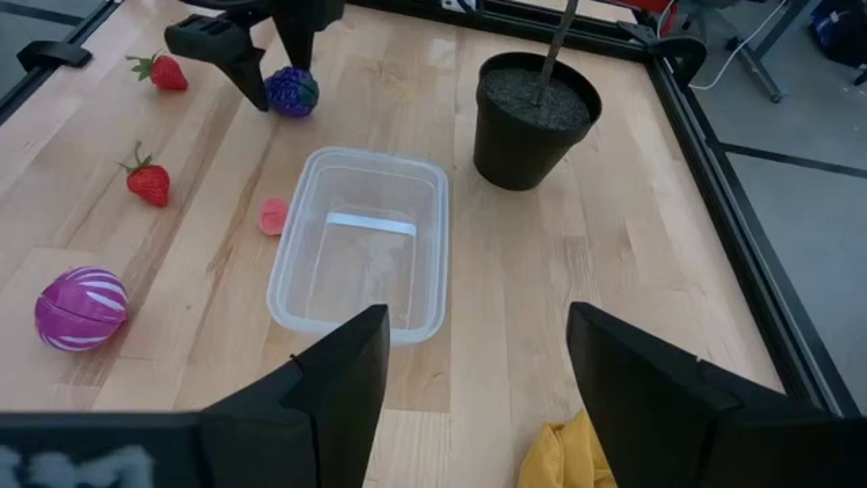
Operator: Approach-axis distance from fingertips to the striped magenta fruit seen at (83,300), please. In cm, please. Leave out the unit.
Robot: 14.8
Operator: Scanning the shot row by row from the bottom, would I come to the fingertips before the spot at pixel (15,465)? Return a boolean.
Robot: False
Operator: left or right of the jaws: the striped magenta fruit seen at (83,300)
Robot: left
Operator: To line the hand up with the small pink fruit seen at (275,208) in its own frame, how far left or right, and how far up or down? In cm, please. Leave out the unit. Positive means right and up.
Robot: (-14.8, -4.6)
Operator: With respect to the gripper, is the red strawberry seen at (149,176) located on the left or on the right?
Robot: left
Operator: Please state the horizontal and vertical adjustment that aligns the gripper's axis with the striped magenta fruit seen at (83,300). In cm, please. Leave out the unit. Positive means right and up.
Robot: (-23.3, -7.3)
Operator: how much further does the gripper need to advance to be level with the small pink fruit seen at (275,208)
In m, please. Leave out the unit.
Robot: 0.268
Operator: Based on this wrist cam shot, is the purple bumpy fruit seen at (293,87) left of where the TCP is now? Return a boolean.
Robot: True
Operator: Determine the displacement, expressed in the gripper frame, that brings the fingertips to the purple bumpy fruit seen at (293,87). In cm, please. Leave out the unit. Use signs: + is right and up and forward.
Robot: (-15.3, 5.0, 37.1)
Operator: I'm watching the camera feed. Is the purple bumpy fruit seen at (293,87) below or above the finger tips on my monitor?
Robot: Above
